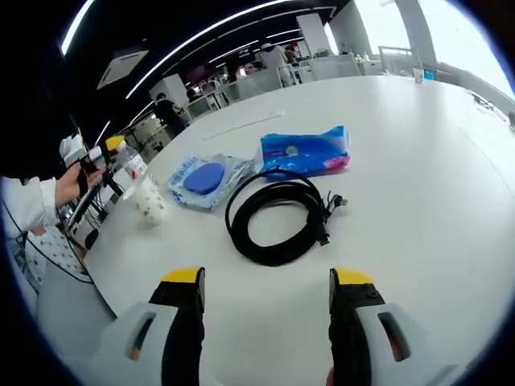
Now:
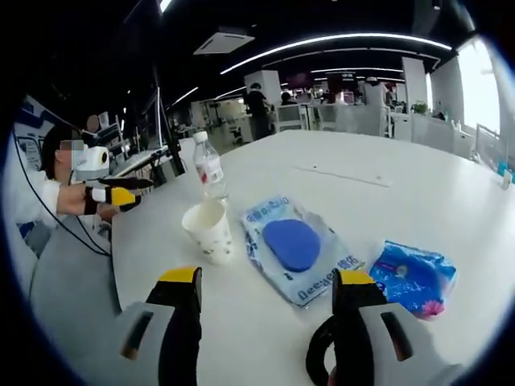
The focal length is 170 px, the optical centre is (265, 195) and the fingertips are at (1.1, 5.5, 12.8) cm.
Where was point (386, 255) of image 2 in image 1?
[268, 144]
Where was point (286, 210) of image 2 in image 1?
[196, 164]
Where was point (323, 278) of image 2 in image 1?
[226, 182]
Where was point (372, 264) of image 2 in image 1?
[262, 157]
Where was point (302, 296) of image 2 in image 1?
[215, 200]
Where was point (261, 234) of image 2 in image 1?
[183, 186]
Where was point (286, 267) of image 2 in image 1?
[202, 193]
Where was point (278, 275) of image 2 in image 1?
[197, 200]
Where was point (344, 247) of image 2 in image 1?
[239, 159]
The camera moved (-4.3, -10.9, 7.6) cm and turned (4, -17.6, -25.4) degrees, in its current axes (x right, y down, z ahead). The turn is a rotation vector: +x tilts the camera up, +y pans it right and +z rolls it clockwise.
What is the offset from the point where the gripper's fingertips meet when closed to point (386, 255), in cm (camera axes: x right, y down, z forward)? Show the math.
Same point in image 1: (268, 144)
Lens distortion: too large to triangulate
Depth by eye ≈ 15.8 cm
Right of the camera ≈ 14.7 cm
Down from the camera ≈ 7.2 cm
From the fingertips = (right, down, depth) − fingertips = (14.7, 7.2, 15.8) − (1.1, 5.5, 12.8) = (13.6, 1.7, 3.0) cm
Would closing now pinch that exact spot? no
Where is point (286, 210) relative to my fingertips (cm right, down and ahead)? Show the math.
Same point in image 1: (196, 164)
Lens distortion: too large to triangulate
Depth by eye ≈ 31.8 cm
Right of the camera = (x − centre x) × depth / focal length = (286 − 265) × 31.8 / 170 = 3.9 cm
Down from the camera = (y − centre y) × depth / focal length = (210 − 195) × 31.8 / 170 = 2.8 cm
From the fingertips = (right, down, depth) − fingertips = (3.9, 2.8, 31.8) − (1.1, 5.5, 12.8) = (2.8, -2.7, 19.0) cm
Would closing now pinch that exact spot? no
